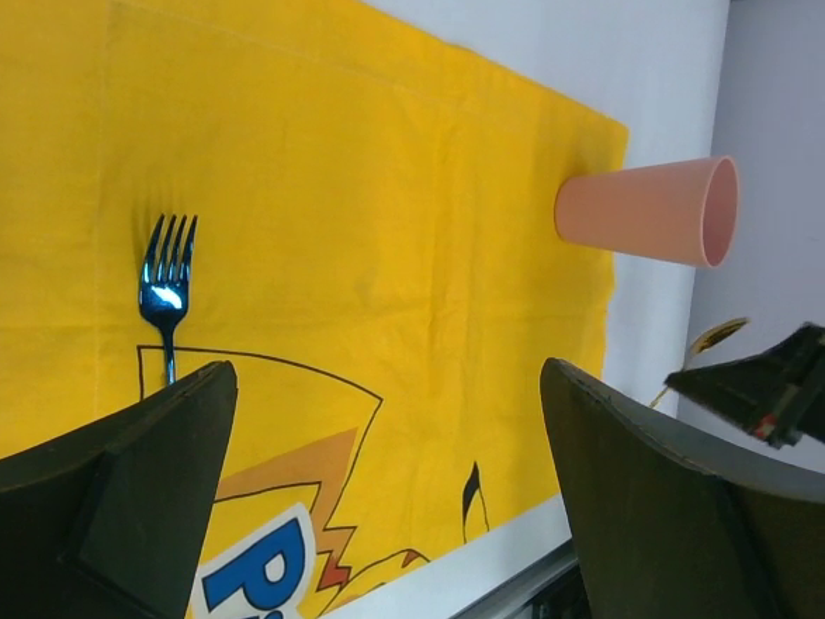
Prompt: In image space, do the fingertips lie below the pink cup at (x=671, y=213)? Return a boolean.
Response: True.

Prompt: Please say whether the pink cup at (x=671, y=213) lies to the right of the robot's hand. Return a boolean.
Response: True

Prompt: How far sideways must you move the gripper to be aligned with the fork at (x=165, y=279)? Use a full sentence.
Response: For the fingers to line up with the fork at (x=165, y=279), the hand should shift 10.6 cm to the left.

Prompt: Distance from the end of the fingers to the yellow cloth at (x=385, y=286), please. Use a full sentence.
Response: The yellow cloth at (x=385, y=286) lies roughly 21.5 cm from the fingertips.

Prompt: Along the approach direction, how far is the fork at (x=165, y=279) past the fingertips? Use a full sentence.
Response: The fork at (x=165, y=279) lies ahead of the gripper tips, along the gripper axis, by 9.4 cm.

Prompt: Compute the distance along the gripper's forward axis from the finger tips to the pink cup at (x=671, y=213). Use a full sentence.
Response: Moving straight along its axis, the tool tip reaches the level of the pink cup at (x=671, y=213) after 23.8 cm.

